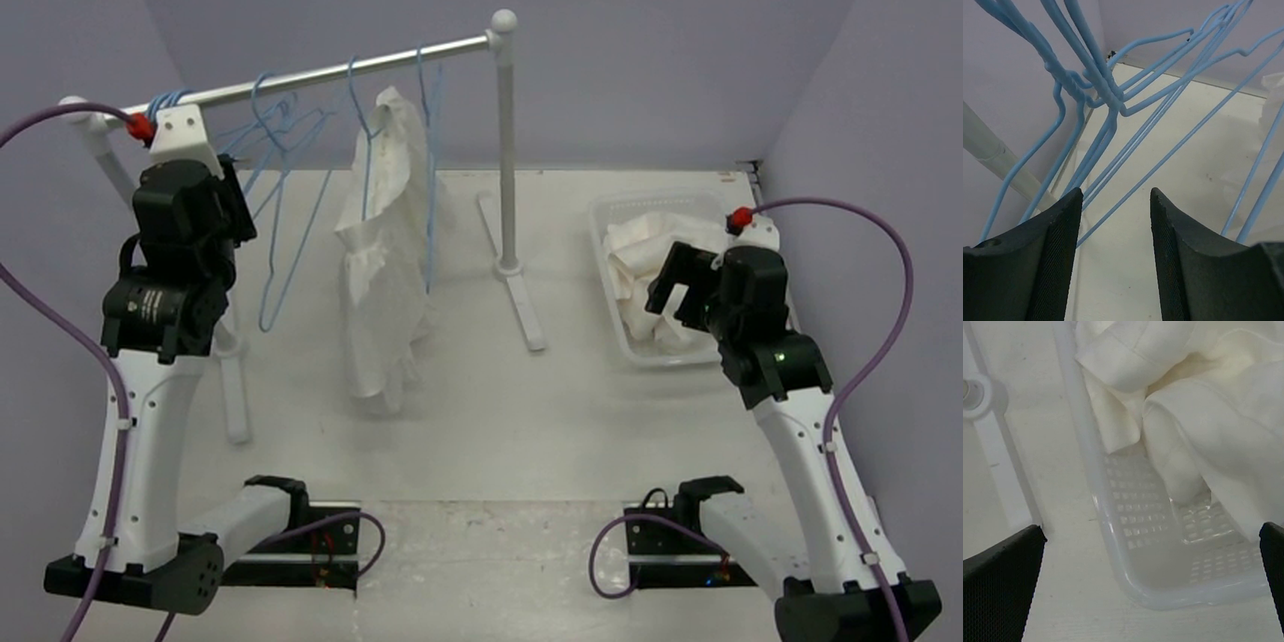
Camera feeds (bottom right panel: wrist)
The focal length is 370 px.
[INFO] the skirt at (1241,389) camera depth (cm): 25
[INFO] the skirt at (1241,389) lateral side: right
